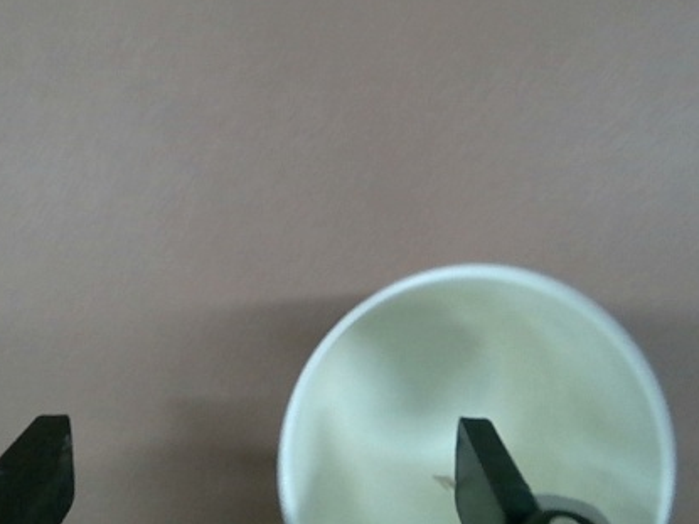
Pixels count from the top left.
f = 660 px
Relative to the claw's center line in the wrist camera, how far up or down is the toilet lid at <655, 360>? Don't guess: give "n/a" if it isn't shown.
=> n/a
